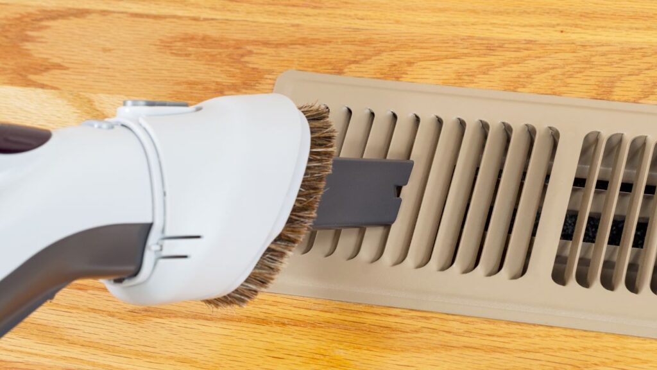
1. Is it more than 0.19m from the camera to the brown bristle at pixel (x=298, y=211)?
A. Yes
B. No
A
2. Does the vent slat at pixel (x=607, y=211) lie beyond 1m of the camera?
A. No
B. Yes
A
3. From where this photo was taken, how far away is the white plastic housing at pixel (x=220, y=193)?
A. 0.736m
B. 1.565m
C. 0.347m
C
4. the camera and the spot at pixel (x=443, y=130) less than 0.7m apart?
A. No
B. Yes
B
